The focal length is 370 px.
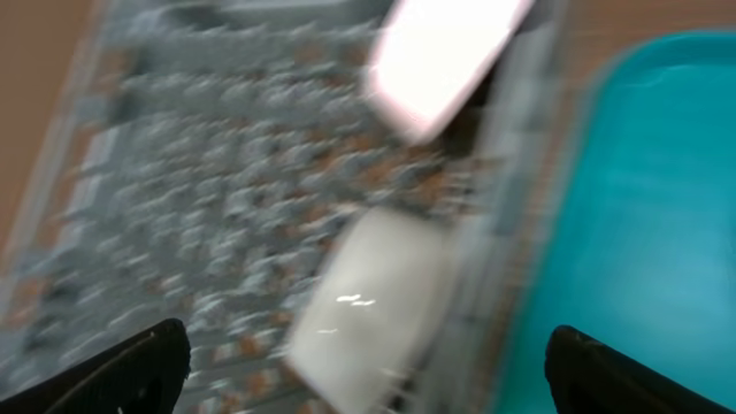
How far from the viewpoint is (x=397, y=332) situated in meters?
0.18

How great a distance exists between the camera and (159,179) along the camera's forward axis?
17.01 inches

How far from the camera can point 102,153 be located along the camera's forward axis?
1.470 ft

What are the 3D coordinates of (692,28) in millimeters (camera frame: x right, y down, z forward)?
(208, -116, 238)

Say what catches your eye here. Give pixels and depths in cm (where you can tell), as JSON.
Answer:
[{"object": "pink bowl", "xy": [443, 52], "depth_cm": 18.1}, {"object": "grey-white bowl", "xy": [368, 300]}]

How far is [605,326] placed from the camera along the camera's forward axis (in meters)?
0.23

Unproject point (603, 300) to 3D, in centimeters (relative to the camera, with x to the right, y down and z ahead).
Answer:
(14.6, 5.8, 23.3)

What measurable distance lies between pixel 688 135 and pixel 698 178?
0.03 m

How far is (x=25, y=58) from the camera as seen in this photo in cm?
49.3

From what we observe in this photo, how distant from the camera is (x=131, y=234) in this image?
0.44m

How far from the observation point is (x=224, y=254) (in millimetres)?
371

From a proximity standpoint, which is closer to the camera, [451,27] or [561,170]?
[451,27]

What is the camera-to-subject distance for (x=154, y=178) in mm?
436

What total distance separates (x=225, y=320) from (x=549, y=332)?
0.28 metres

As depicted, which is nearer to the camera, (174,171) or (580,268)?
(580,268)

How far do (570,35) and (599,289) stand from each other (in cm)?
18.2

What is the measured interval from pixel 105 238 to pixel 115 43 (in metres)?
0.24

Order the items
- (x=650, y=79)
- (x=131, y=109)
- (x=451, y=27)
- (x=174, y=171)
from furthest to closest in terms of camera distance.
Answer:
(x=131, y=109) > (x=174, y=171) > (x=650, y=79) > (x=451, y=27)
